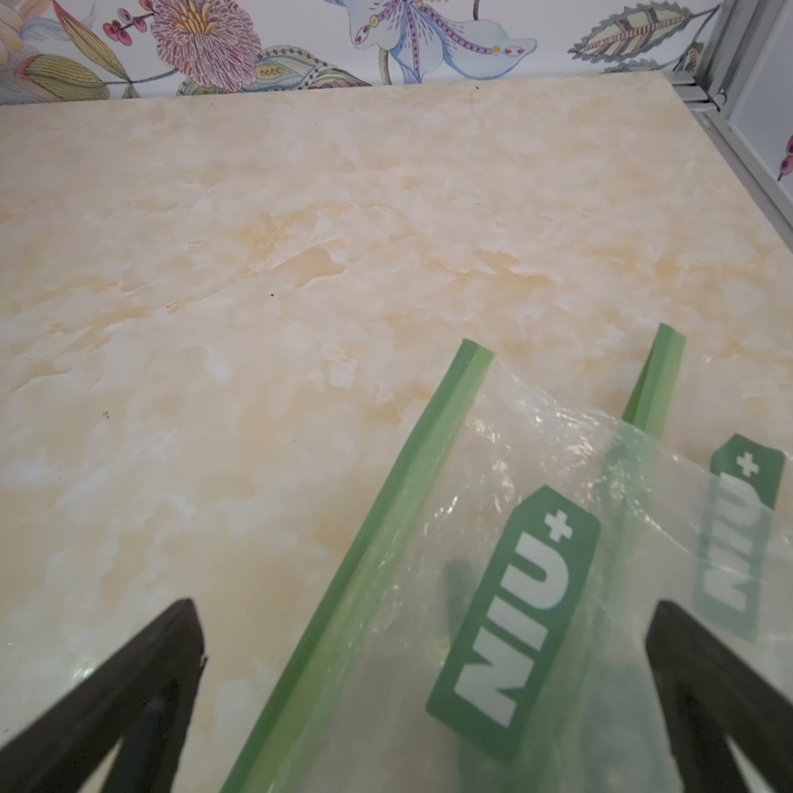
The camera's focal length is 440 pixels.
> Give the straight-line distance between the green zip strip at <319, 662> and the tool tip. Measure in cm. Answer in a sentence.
Right now, the green zip strip at <319, 662> is 8.2 cm from the gripper tips.
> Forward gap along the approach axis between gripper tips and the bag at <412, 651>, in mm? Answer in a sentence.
Ignoring sideways offset, the bag at <412, 651> is ahead of the fingertips along the gripper's pointing direction by 37 mm.
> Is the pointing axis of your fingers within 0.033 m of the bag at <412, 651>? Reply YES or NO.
NO
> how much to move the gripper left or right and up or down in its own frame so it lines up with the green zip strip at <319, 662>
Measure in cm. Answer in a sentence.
The sideways and vertical offset from the gripper's axis to the green zip strip at <319, 662> is 3.9 cm to the left and 6.4 cm down.
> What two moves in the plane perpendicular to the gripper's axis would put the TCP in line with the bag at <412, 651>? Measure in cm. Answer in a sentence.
To line the gripper up with the bag at <412, 651> in its own frame, it should move 0.7 cm to the left and 6.2 cm down.
